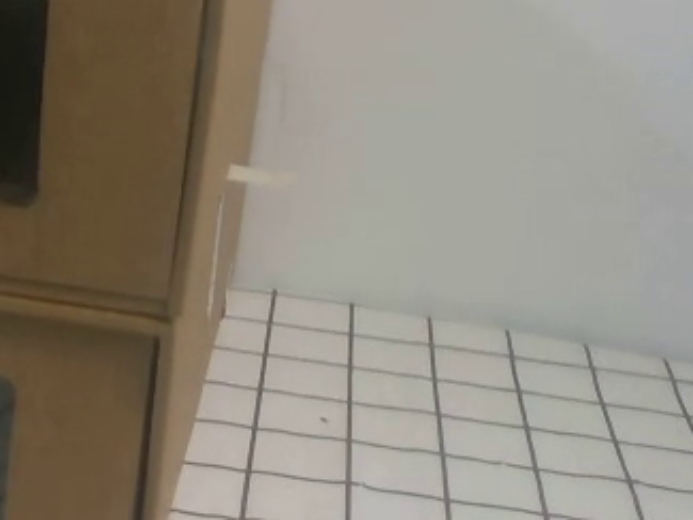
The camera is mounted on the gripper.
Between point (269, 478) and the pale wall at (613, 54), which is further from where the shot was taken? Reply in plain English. The pale wall at (613, 54), it's more distant.
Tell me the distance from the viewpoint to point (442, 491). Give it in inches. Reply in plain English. That's 25.5 inches.
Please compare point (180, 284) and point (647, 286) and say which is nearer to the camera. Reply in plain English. point (180, 284)
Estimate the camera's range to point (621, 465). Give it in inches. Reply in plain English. 27.8 inches or so.
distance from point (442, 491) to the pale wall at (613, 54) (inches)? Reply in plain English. Estimated: 10.5 inches.
